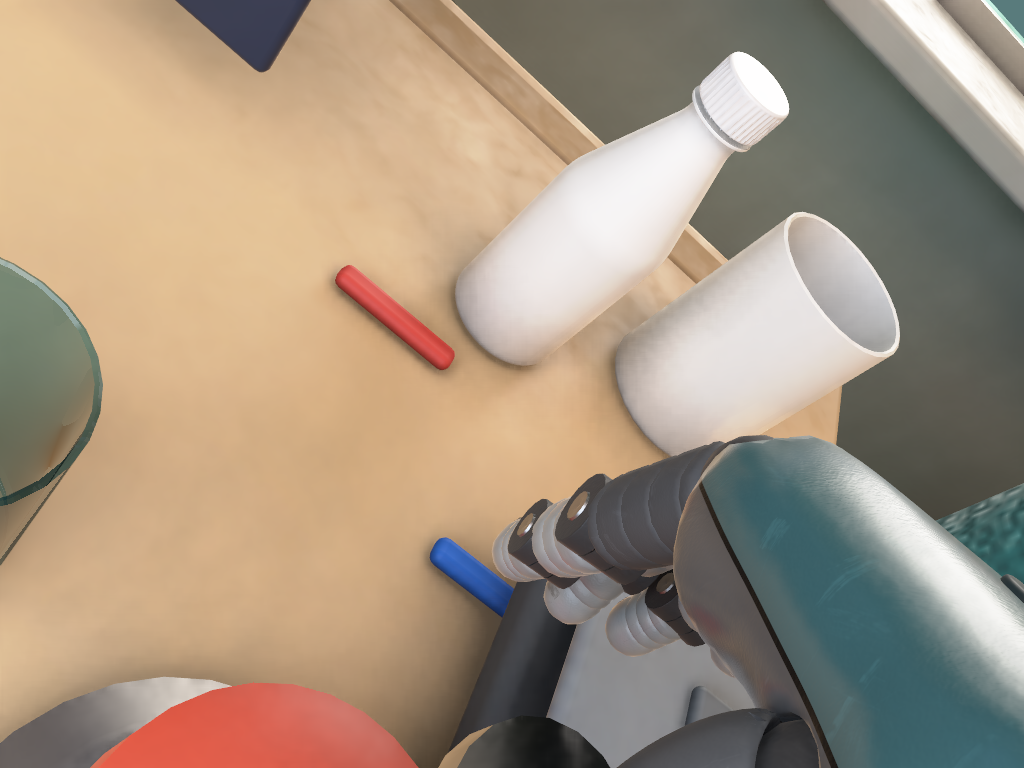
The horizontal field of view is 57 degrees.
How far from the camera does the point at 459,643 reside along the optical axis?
0.340 meters

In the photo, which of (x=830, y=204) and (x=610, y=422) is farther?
(x=830, y=204)

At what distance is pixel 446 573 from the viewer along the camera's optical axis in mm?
348

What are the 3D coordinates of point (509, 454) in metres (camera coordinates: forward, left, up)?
(0.401, 0.001, -0.030)

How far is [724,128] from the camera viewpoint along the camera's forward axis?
13.18 inches

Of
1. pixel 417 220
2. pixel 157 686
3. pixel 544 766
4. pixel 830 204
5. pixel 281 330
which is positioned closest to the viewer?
pixel 544 766

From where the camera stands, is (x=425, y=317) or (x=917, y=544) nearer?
(x=917, y=544)

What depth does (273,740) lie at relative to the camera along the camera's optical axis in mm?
199

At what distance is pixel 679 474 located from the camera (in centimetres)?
15.2

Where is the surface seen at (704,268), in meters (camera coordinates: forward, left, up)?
(0.574, -0.117, 0.070)

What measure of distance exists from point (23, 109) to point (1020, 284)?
3.564ft

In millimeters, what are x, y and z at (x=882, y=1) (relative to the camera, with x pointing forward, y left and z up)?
(870, -341, 352)

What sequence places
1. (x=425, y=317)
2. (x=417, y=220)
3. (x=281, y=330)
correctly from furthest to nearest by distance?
(x=417, y=220)
(x=425, y=317)
(x=281, y=330)

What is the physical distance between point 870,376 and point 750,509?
121.3 centimetres

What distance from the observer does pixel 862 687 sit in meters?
0.088

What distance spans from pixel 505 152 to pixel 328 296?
170 millimetres

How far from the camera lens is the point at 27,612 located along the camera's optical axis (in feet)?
0.855

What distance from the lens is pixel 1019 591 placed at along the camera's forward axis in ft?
0.331

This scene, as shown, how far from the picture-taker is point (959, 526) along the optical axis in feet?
1.977

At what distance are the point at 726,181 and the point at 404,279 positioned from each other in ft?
2.672

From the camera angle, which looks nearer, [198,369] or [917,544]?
[917,544]

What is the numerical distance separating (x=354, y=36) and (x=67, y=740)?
0.362 metres

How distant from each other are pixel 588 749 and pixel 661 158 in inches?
10.03
